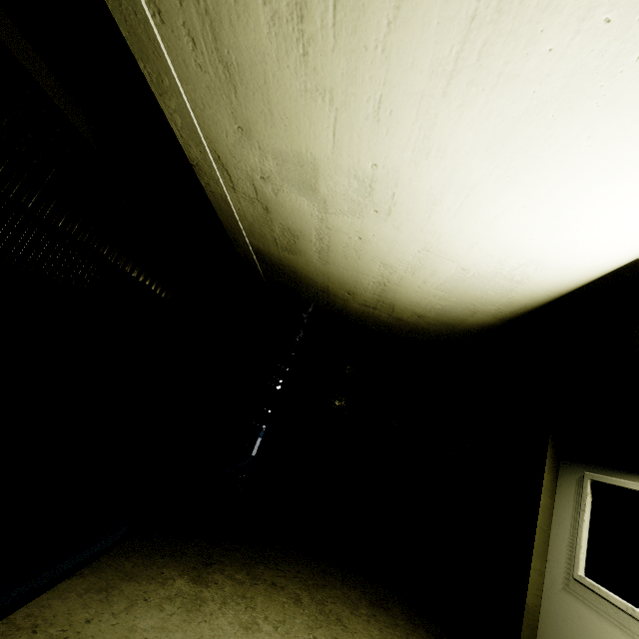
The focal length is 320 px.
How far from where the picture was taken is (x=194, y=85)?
84.9 inches

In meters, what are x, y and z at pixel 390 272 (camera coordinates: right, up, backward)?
(0.80, 0.53, -3.60)

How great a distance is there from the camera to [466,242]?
2676 millimetres

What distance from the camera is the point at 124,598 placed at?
2.44 metres

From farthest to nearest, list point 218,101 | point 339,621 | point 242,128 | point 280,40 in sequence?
point 339,621 > point 242,128 > point 218,101 > point 280,40

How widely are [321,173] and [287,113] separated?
514 millimetres

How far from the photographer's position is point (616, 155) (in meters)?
1.64

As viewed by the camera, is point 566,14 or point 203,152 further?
point 203,152

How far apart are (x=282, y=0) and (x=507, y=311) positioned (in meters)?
3.31

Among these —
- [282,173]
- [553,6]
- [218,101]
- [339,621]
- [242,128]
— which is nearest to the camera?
[553,6]

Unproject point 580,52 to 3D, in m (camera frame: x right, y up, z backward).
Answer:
(1.08, 1.11, -1.32)

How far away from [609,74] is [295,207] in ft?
7.40

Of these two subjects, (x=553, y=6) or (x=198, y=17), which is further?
(x=198, y=17)

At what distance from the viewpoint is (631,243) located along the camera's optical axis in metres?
2.11

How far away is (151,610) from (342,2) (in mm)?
4010

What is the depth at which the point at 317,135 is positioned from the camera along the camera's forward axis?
219 cm

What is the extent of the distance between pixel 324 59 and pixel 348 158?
25.4 inches

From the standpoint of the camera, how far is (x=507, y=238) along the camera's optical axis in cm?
247

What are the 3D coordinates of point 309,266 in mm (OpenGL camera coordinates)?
(-138, 704, -4211)

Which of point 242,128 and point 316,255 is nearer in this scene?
point 242,128

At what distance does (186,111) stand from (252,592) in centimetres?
426

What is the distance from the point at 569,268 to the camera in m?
2.54

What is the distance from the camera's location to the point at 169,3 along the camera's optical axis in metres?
1.72
